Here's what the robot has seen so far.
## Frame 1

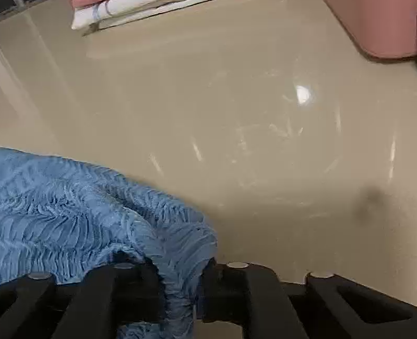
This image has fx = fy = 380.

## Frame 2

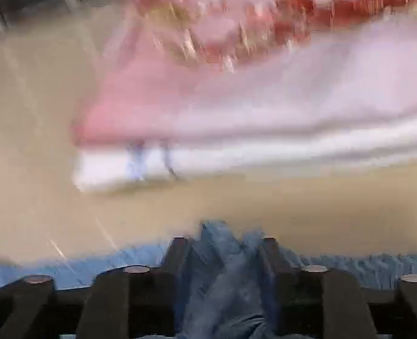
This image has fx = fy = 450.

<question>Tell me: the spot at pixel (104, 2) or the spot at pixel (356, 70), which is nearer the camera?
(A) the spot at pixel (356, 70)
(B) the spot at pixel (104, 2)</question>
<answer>(A)</answer>
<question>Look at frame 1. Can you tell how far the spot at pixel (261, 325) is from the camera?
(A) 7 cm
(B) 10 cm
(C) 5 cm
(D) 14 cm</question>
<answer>(A)</answer>
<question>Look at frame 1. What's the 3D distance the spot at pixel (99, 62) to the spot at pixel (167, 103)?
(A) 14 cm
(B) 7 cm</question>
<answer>(A)</answer>
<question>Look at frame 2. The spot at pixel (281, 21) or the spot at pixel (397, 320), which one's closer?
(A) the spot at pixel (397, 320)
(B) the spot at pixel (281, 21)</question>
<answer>(A)</answer>
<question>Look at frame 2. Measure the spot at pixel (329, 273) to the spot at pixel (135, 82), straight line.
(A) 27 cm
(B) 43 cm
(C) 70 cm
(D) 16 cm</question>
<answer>(D)</answer>
